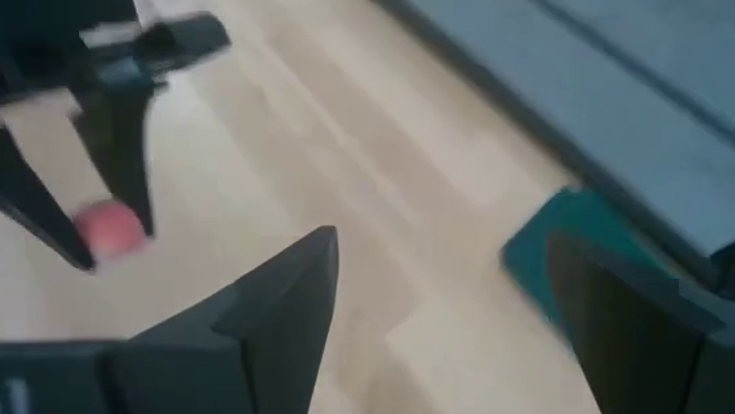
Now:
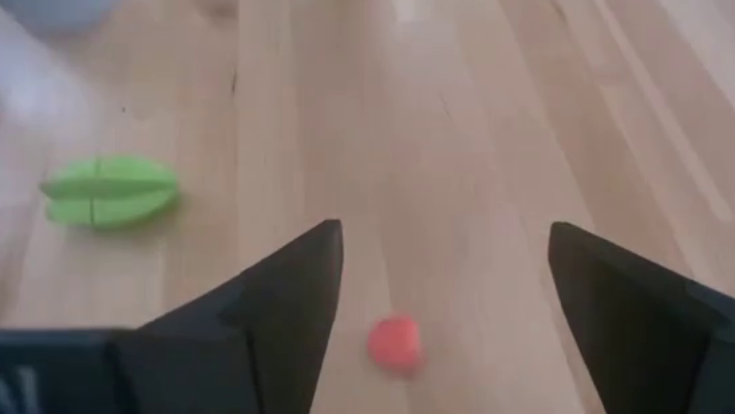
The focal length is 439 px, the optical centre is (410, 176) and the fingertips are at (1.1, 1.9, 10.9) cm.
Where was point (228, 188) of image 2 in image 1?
out of view
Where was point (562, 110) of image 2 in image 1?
[283, 183]
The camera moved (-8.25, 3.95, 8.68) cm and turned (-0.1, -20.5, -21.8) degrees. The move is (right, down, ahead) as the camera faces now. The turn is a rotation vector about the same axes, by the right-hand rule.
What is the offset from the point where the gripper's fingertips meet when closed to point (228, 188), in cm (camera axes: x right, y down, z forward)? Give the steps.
Same point in image 1: out of view, so can't triangulate
Estimated depth: about 31.2 cm
Right of the camera: about -13.1 cm
Down from the camera: about 0.8 cm
From the fingertips = (right, down, depth) - fingertips = (-13.1, 0.8, 31.2) - (1.1, 1.9, 10.9) = (-14.2, -1.1, 20.3) cm
Between the fingers? no
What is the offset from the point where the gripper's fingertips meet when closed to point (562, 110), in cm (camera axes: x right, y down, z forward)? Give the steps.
Same point in image 1: (283, 183)
Lens distortion: small
Without the rotation = (283, 183) rotated by (0.1, 20.5, 21.8) degrees = (446, 165)
Disparity in x = 446 - 562 = -116 px
Pixels from centre = 446 - 410 = 36 px
Depth = (focal length * move right - pixels from centre * move ahead) / disparity = (439 * (-8.25) - 36 * 8.68) / (-116) = (-3621.75 - 312.48) / (-116) = -3934.23 / (-116) = 33.9 cm
Right of the camera = (x - centre x) * depth / focal length = (562 - 410) * 33.9 / 439 = 11.7 cm
Down from the camera = (y - centre y) * depth / focal length = (110 - 176) * 33.9 / 439 = -5.1 cm
From the fingertips = (right, down, depth) - fingertips = (11.7, -5.1, 33.9) - (1.1, 1.9, 10.9) = (10.6, -7.0, 23.0) cm
Between the fingers? no
